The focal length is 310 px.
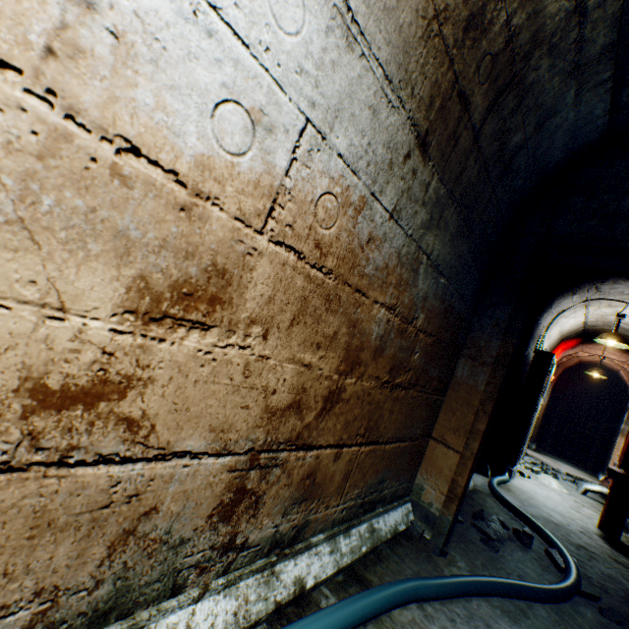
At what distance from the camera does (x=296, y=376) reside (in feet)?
3.57

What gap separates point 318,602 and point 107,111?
1.79 metres

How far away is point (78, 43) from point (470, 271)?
2102 mm

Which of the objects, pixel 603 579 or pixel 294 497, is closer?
pixel 294 497

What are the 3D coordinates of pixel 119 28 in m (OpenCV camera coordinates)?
(-0.33, -0.49, 0.54)

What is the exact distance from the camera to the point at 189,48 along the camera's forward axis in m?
0.62

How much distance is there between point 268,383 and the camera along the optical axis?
3.28 feet

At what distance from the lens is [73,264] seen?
22.5 inches

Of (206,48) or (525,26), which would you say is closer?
(206,48)

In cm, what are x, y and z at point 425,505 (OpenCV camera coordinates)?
(78, 136, 223)

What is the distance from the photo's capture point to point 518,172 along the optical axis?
206 cm

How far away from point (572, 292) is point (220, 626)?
17.4 feet

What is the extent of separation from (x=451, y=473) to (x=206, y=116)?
2451mm

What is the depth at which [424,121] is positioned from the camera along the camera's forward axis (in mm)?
1259

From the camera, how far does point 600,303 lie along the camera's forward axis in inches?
191

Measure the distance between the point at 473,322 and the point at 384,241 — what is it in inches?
57.5

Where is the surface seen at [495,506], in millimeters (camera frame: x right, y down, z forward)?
(1904, 2018, 3303)

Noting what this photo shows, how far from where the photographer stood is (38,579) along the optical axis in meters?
0.66

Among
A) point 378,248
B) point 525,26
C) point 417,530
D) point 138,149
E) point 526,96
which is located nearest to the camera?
point 138,149

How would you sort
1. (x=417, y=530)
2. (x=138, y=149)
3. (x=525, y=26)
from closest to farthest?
(x=138, y=149) → (x=525, y=26) → (x=417, y=530)

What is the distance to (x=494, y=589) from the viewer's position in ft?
5.79

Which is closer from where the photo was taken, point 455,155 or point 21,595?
point 21,595

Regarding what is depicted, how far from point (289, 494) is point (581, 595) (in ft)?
8.13
